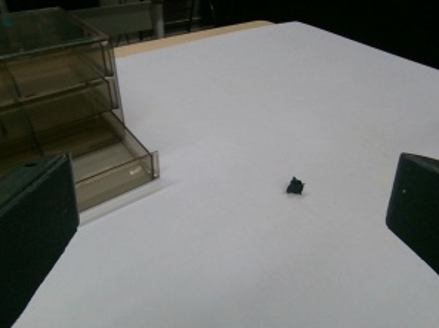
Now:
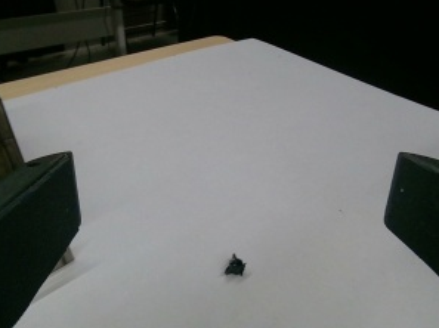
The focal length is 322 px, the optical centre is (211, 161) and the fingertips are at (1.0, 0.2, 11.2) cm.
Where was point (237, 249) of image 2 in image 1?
[296, 174]
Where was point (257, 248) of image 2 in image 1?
[313, 177]
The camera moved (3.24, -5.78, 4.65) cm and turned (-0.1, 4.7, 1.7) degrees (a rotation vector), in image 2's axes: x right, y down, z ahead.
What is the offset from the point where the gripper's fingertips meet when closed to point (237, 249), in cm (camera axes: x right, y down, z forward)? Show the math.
In image 1: (296, 174)
Lens distortion: small
Corrected for the turn = (296, 174) rotated by (0.1, -4.7, -1.7) degrees = (269, 171)
Shift in y = 171 - 249 = -78 px
Pixels from centre = 171 - 161 = 10 px
Depth = (focal length * move down - pixels from centre * move ahead) / shift = (322 * (-5.78) - 10 * 4.65) / (-78) = (-1861.16 - 46.5) / (-78) = -1907.66 / (-78) = 24.5 cm
Right of the camera = (x - centre x) * depth / focal length = (237 - 211) * 24.5 / 322 = 2.0 cm
Down from the camera = (y - centre y) * depth / focal length = (249 - 161) * 24.5 / 322 = 6.7 cm
From the fingertips = (right, down, depth) - fingertips = (2.0, 6.7, 24.5) - (1.0, 0.2, 11.2) = (1.0, 6.5, 13.3) cm
Between the fingers? no
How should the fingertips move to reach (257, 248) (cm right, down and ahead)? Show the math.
In image 1: (313, 177)
Lens distortion: small
Corrected for the turn = (313, 177) rotated by (0.1, -4.7, -1.7) degrees = (285, 174)
Shift in y = 174 - 248 = -74 px
Pixels from centre = 174 - 161 = 13 px
Depth = (focal length * move down - pixels from centre * move ahead) / shift = (322 * (-5.78) - 13 * 4.65) / (-74) = (-1861.16 - 60.45) / (-74) = -1921.61 / (-74) = 26.0 cm
Right of the camera = (x - centre x) * depth / focal length = (257 - 211) * 26.0 / 322 = 3.7 cm
Down from the camera = (y - centre y) * depth / focal length = (248 - 161) * 26.0 / 322 = 7.0 cm
From the fingertips = (right, down, depth) - fingertips = (3.7, 7.0, 26.0) - (1.0, 0.2, 11.2) = (2.7, 6.8, 14.8) cm
Between the fingers? no
